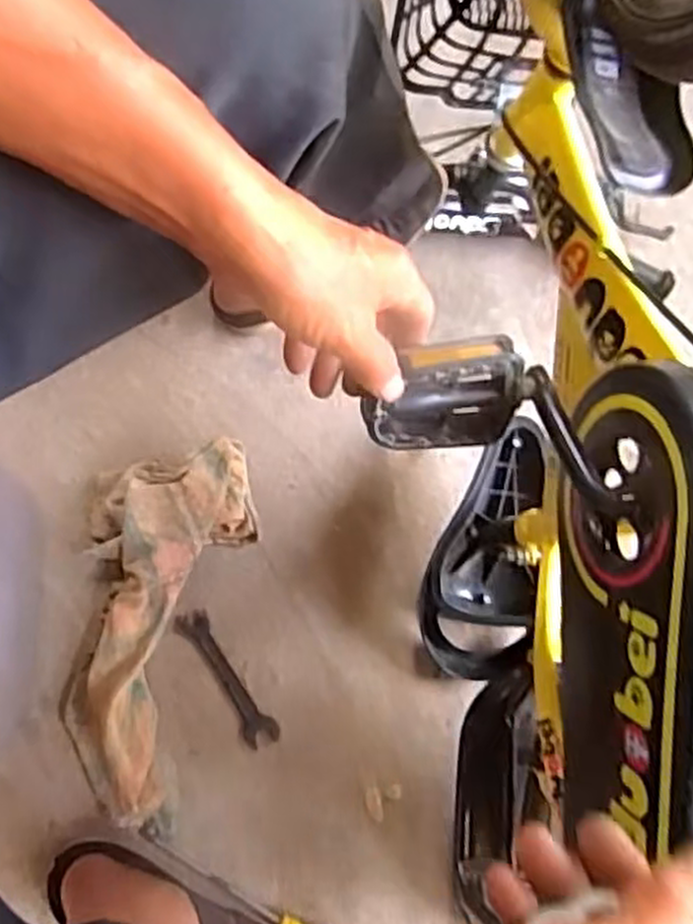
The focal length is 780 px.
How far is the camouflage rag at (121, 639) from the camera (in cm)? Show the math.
Edge pixels: (229, 438), (99, 806)
Actual span across the view ≈ 36.6 cm
Span in the image = √((229 − 99)² + (806 − 438)²) = 390 px
Depth = focal length × actual span ÷ span in the image = 780 × 36.6 ÷ 390 = 73.2 cm
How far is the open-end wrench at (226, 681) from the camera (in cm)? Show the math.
Edge pixels: (185, 613), (268, 742)
Actual span across the view ≈ 14.8 cm
Span in the image = √((268 − 185)² + (742 − 613)²) = 153 px
Depth = focal length × actual span ÷ span in the image = 780 × 14.8 ÷ 153 = 75.5 cm
